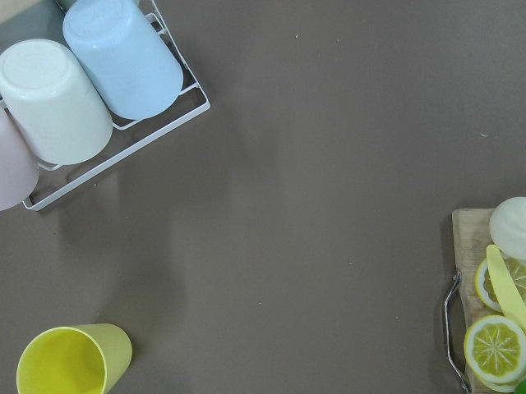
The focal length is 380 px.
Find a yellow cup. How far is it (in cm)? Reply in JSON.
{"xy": [76, 359], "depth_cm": 37.9}
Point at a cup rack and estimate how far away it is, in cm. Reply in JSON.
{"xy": [130, 135], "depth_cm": 42.9}
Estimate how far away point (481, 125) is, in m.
0.412
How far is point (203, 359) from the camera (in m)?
0.386
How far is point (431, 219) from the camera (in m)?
0.399
